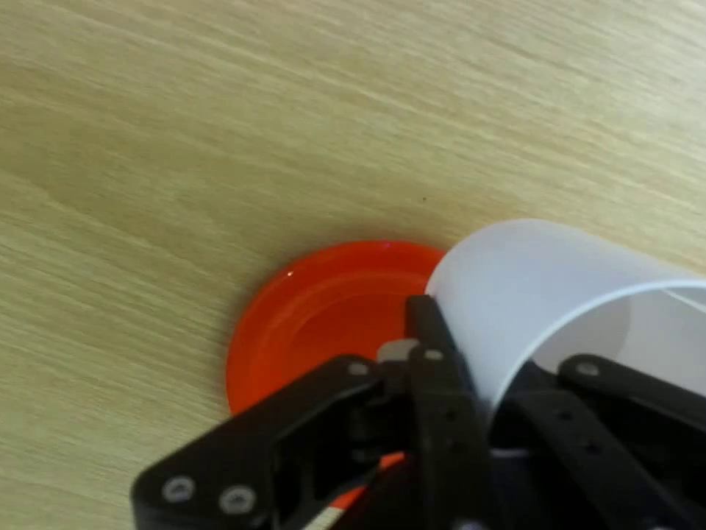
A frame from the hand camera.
Q: Is the separation between the spot at pixel (178, 347) and the camera under 0.5 m? Format: JSON
A: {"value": true}
Q: Need depth of the spot at pixel (321, 48) from the camera. (Unit: m) Round it. Format: JSON
A: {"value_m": 0.20}
Q: How much distance separates the camera from the spot at pixel (468, 261) in m? Round it. Format: JSON
A: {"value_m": 0.16}
Q: Tell me how far into the scene the spot at pixel (98, 448) sits, measured from the camera. (Unit: m) Round it. Format: JSON
A: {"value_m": 0.26}
Q: From this vantage point, how far off is the spot at pixel (485, 404) in m? Round it. Format: JSON
A: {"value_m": 0.11}
Q: I want to know how far the spot at pixel (15, 244) is from the camera. (Unit: m) Round it. Format: JSON
A: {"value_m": 0.23}
